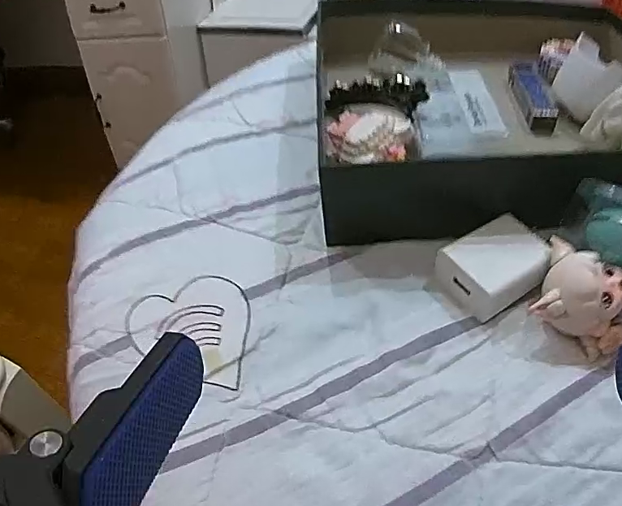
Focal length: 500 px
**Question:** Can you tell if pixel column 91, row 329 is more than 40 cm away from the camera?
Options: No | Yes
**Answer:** No

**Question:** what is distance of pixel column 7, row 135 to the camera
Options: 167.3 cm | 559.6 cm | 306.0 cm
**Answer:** 167.3 cm

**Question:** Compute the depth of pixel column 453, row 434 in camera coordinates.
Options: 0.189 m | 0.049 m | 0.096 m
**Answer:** 0.189 m

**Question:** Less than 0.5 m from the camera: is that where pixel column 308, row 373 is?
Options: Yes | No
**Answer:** Yes

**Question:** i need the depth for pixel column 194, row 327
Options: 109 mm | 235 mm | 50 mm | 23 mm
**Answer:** 235 mm

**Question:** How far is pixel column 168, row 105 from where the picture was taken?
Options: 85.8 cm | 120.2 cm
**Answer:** 120.2 cm

